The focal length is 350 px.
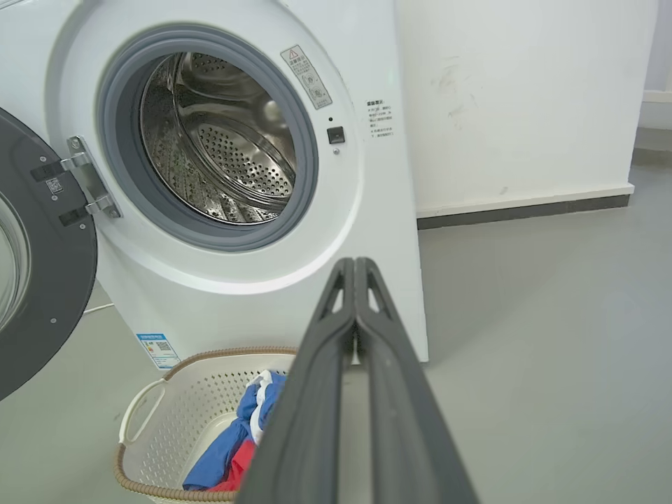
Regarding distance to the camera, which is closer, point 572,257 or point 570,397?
point 570,397

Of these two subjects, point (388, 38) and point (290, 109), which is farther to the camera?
point (290, 109)

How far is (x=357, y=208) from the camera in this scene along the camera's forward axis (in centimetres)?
51.1

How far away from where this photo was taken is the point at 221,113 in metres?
0.86

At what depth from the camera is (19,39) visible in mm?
451

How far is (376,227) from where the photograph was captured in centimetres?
52.3

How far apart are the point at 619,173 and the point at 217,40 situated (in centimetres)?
114.6

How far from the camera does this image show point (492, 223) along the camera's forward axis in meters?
1.12

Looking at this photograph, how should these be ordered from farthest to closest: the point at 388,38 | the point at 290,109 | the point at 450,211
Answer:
the point at 450,211 > the point at 290,109 > the point at 388,38

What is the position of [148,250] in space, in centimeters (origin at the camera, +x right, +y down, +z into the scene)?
(-34.0, -0.3, 63.7)

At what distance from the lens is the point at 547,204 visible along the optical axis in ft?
3.50

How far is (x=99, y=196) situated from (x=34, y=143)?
0.11 metres

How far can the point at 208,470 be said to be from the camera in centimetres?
53.6

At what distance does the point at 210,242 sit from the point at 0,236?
275 mm

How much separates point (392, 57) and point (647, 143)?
141.5 centimetres

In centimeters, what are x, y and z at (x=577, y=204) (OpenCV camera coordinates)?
(76.8, -15.1, 105.4)

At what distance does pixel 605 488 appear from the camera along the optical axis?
454 millimetres

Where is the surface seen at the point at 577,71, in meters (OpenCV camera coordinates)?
(0.638, -0.480, 0.864)

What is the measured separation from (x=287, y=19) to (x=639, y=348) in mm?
817

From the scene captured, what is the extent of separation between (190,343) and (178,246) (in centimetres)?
23.3

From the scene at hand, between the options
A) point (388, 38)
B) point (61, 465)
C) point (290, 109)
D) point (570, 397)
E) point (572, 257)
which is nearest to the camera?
point (388, 38)

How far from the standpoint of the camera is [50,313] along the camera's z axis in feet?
1.76

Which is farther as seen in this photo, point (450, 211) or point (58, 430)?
point (450, 211)
